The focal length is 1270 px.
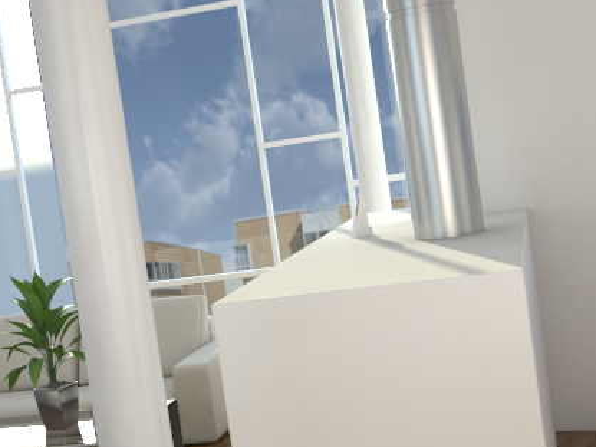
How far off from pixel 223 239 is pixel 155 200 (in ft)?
1.58

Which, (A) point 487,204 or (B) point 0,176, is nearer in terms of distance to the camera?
(A) point 487,204

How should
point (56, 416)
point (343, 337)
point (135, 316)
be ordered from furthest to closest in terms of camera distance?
point (56, 416) → point (343, 337) → point (135, 316)

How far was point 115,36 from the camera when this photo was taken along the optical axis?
7.71 meters

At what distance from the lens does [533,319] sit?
3449mm

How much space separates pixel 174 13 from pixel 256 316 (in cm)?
477

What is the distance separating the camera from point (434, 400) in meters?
3.05

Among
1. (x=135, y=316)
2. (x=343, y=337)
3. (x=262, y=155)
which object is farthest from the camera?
(x=262, y=155)

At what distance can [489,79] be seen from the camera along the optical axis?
4811 mm

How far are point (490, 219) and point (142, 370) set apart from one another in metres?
2.30

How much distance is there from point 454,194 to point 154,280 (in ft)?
13.3

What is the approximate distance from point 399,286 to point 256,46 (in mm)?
4702

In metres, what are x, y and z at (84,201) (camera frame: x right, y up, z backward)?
(-0.41, 0.04, -2.42)

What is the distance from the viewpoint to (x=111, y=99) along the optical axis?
8.00 feet

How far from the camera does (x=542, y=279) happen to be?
481 cm

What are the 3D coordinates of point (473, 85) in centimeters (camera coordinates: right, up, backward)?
(65, 51, -484)

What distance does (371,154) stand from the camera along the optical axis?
6434 mm

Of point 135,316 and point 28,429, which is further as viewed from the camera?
point 28,429

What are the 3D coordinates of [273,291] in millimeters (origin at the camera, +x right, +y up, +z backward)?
(-63, -172, -3245)

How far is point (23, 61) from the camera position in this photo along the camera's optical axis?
7831 mm

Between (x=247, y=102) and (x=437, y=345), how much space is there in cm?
472

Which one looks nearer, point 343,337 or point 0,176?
point 343,337

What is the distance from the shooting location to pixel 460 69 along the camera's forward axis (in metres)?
4.05
